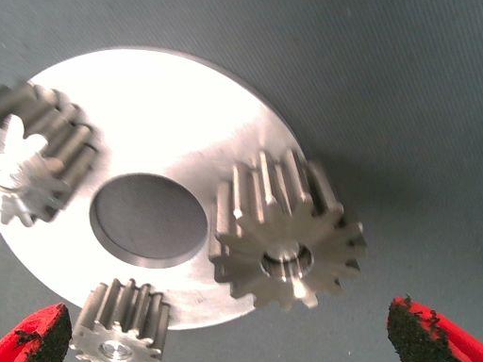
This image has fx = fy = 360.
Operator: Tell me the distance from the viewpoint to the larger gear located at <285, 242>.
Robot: Approximately 4.4in.
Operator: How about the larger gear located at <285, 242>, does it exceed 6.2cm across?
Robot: No.
